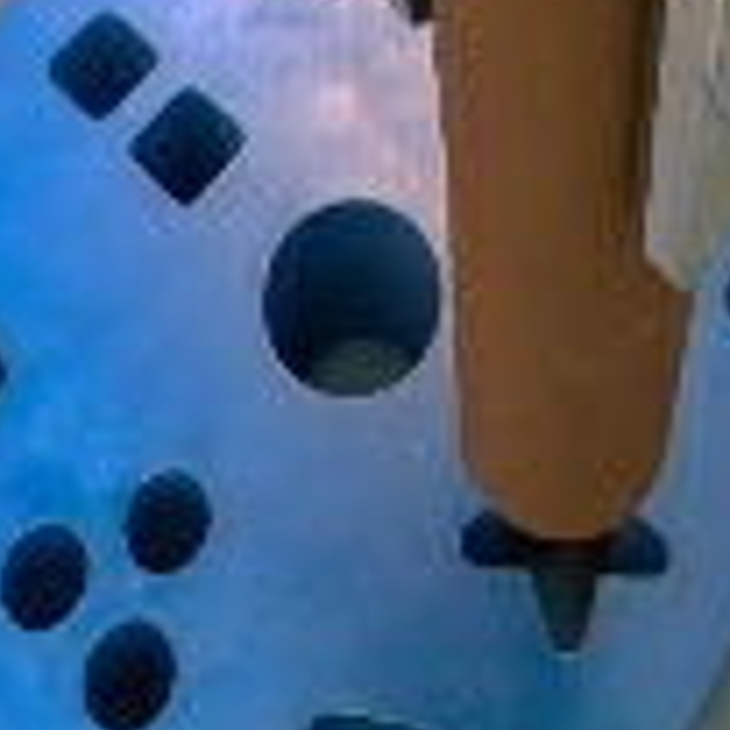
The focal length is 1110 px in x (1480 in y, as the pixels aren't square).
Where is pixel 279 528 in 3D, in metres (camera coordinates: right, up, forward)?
(-0.018, -0.027, 0.250)

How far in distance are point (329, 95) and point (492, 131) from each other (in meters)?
0.170

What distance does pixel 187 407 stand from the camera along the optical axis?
26.3 cm

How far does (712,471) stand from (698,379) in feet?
0.060

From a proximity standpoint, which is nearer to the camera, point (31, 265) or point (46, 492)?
point (46, 492)

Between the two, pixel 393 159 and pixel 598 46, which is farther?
pixel 393 159

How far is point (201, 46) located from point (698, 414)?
6.00 inches

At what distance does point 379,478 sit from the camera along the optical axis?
25.3 centimetres

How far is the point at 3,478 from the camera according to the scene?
259 mm

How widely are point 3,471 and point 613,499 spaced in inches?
5.69

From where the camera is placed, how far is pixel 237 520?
0.251 m

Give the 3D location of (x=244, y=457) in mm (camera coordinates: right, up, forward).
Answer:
(-26, -15, 257)

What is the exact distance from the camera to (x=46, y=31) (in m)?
0.311

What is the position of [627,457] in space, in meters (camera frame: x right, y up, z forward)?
(0.041, -0.011, 0.171)

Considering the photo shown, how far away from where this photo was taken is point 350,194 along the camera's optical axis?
0.284 meters

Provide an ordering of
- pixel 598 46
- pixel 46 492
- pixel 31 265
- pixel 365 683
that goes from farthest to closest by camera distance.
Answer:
pixel 31 265 → pixel 46 492 → pixel 365 683 → pixel 598 46

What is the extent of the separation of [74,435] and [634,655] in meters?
0.131

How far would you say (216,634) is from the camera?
0.242 meters

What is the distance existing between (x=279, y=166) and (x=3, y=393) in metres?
0.077

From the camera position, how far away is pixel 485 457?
0.183m

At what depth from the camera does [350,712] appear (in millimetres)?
233

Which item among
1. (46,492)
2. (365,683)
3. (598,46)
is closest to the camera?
(598,46)

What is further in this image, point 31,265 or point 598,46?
point 31,265
